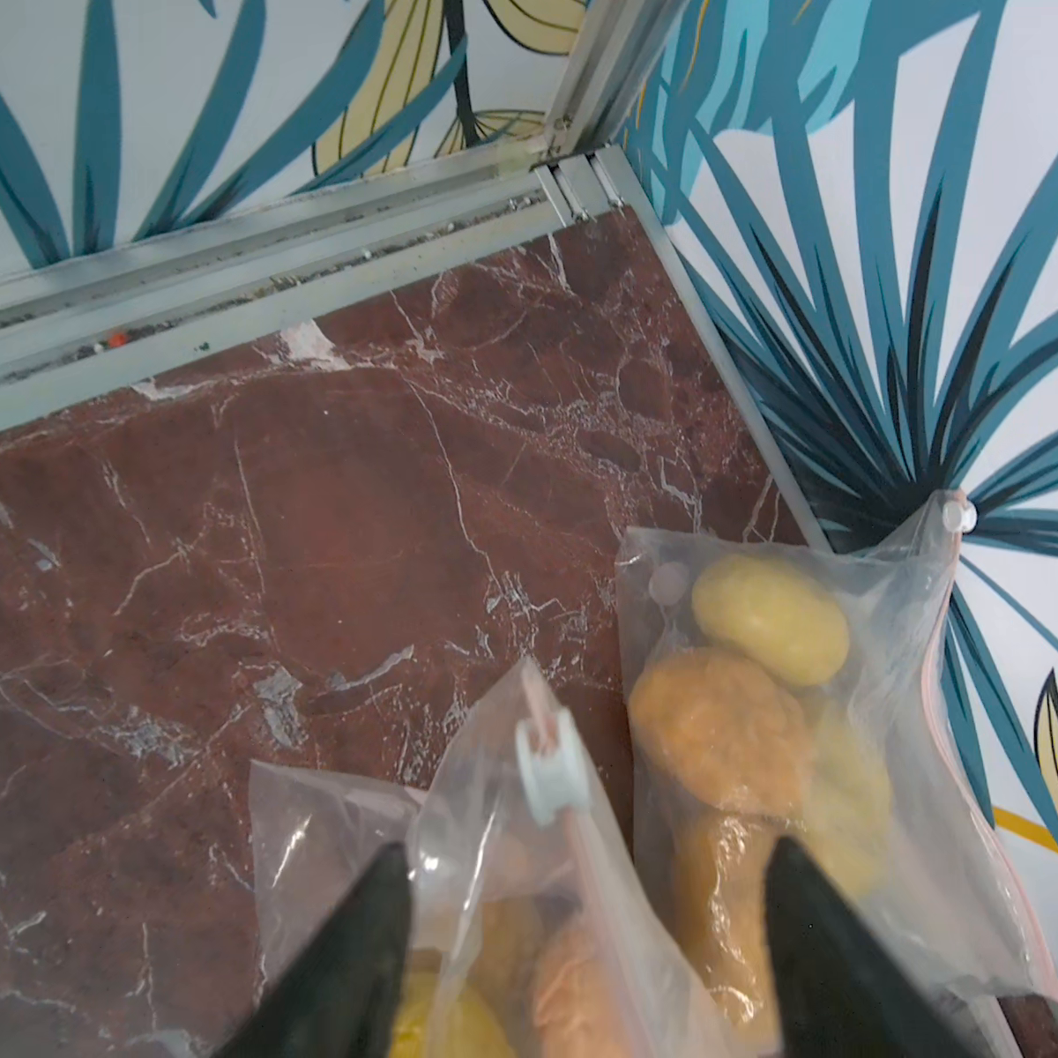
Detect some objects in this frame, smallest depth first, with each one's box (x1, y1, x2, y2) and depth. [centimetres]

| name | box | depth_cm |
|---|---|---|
| yellow potato | [673, 812, 783, 1050] | 26.4 |
| yellow potato | [628, 648, 813, 819] | 26.8 |
| yellow potato | [691, 555, 850, 687] | 27.6 |
| yellow potato | [799, 707, 891, 898] | 28.9 |

